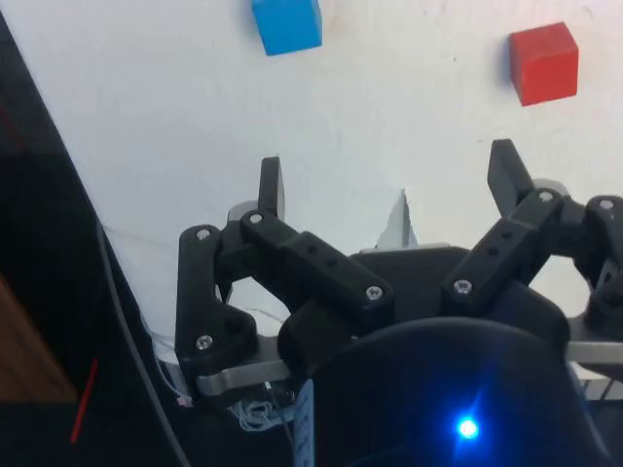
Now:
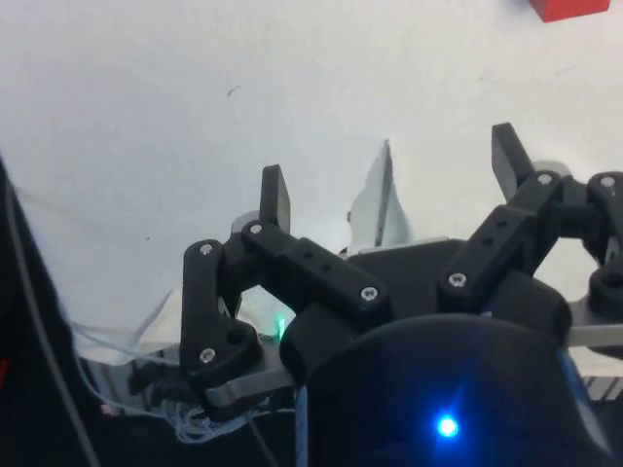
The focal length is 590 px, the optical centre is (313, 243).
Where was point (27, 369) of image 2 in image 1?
[115, 365]
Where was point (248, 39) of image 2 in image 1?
[284, 121]
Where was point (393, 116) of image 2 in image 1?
[407, 172]
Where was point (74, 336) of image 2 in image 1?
[154, 343]
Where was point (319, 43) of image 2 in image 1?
[341, 121]
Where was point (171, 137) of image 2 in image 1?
[227, 193]
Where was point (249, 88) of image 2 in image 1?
[287, 155]
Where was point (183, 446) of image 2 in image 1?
[245, 433]
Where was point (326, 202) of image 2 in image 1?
[355, 238]
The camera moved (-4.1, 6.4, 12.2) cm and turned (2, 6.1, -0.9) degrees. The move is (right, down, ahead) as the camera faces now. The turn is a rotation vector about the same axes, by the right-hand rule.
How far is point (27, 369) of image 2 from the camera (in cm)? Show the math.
Same point in image 1: (115, 365)
Lens distortion: small
Corrected for the turn = (115, 365) rotated by (-2, -6.1, 0.9) degrees = (38, 389)
Disparity in y = 389 - 369 = 20 px
Pixels from centre = 389 - 243 = 146 px
Depth = (focal length × move down - pixels from centre × move ahead) / disparity = (590 × 6.4 - 146 × 12.2) / 20 = (3776 - 1781.2) / 20 = 1994.8 / 20 = 99.7 cm
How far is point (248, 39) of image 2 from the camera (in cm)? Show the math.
Same point in image 1: (284, 121)
Lens distortion: small
Corrected for the turn = (284, 121) rotated by (-2, -6.1, 0.9) degrees = (223, 140)
Disparity in y = 140 - 39 = 101 px
Pixels from centre = 140 - 243 = -103 px
Depth = (focal length × move down - pixels from centre × move ahead) / disparity = (590 × 6.4 - (-103) × 12.2) / 101 = (3776 - (-1256.6)) / 101 = 5032.6 / 101 = 49.8 cm
